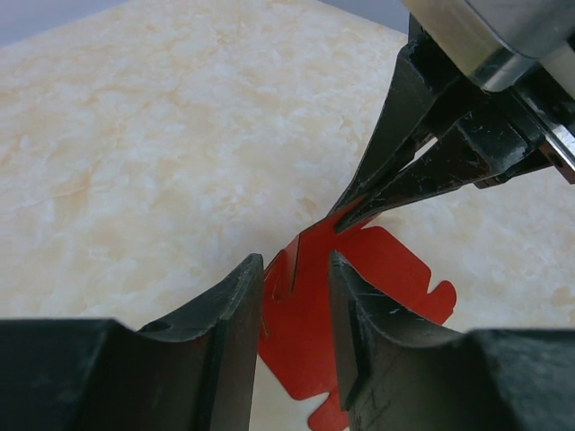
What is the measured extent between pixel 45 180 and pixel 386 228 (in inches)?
12.26

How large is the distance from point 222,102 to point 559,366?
0.419 m

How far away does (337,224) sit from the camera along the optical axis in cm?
20.7

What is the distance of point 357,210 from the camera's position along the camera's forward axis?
0.191 m

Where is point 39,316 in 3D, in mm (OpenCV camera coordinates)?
(-175, 69, 239)

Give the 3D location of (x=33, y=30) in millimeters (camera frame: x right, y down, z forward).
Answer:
(-335, -241, 450)

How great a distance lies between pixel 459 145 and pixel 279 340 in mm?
184

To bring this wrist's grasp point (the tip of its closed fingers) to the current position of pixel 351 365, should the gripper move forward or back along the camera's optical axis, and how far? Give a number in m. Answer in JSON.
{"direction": "back", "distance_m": 0.080}

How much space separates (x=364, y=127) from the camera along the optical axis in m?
0.416

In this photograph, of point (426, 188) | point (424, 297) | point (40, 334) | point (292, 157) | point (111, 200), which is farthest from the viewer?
point (292, 157)

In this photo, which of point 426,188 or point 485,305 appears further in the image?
point 485,305

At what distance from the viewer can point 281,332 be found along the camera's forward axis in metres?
0.254

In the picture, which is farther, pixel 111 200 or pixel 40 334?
pixel 111 200

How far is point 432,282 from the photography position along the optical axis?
29.7 centimetres

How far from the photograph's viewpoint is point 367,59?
0.518 metres

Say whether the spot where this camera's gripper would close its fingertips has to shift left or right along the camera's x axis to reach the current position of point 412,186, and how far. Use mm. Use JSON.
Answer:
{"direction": "right", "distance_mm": 53}

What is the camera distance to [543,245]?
13.33 inches

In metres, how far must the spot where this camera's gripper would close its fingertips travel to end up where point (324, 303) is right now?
0.133

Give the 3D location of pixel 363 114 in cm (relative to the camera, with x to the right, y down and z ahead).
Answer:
(8.8, -12.5, 43.1)

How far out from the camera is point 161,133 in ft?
1.198

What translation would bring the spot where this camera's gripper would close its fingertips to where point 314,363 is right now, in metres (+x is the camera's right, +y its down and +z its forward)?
(0.014, 0.083, 0.094)

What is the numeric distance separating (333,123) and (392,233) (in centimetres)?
15.9

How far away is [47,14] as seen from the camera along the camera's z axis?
1.505 ft

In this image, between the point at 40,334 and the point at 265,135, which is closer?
the point at 40,334

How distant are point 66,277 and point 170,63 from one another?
306 millimetres

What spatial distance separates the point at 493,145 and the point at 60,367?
0.121m

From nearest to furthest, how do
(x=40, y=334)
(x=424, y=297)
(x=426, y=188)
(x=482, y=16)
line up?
(x=40, y=334)
(x=482, y=16)
(x=426, y=188)
(x=424, y=297)
